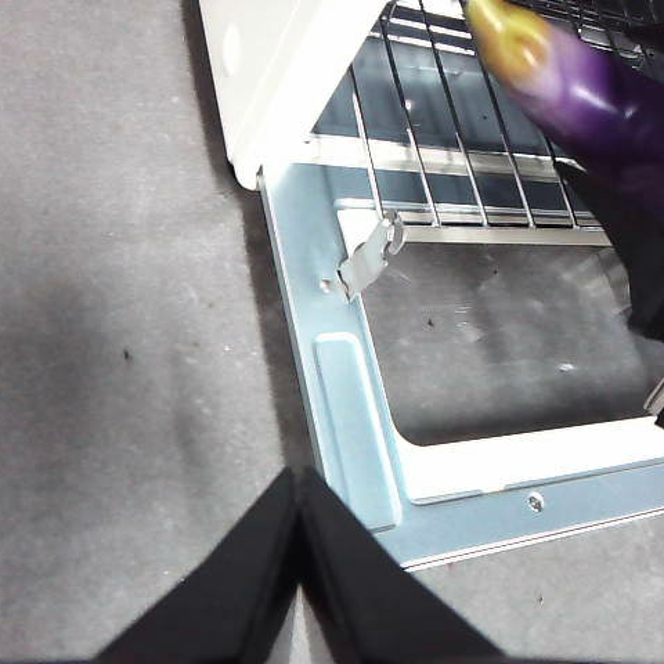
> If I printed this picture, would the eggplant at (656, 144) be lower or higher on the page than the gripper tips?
The eggplant at (656, 144) is higher in the picture.
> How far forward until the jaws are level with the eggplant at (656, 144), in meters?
Still 0.124 m.
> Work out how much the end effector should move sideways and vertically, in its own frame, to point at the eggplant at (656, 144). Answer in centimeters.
Move the gripper 12.3 cm to the right and 5.5 cm up.
